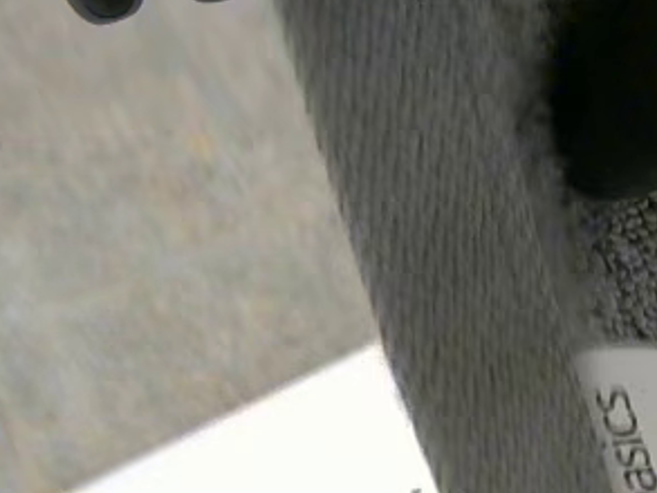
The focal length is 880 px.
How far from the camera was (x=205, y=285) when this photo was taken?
2.200 ft

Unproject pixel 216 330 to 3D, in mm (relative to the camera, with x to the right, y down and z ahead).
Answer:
(-81, 63, 676)

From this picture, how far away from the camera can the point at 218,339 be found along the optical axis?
677 millimetres

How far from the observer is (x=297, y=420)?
1.952 feet

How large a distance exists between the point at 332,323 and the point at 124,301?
15.2 cm

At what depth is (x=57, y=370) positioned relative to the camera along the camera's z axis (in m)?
0.661

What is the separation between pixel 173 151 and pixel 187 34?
0.083m

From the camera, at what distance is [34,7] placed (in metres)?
0.629

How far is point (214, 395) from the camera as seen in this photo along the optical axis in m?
0.680

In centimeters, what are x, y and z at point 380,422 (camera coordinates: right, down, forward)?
(3.1, 10.5, 52.5)

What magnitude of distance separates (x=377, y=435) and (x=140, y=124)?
0.289 meters

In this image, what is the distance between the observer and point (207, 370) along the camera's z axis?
679 millimetres

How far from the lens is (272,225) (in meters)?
0.673

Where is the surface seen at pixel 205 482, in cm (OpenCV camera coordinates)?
(-7.3, 14.5, 55.5)

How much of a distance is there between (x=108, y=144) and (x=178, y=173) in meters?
0.050

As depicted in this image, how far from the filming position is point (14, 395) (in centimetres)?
65.8

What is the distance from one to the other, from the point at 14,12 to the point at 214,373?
0.286m
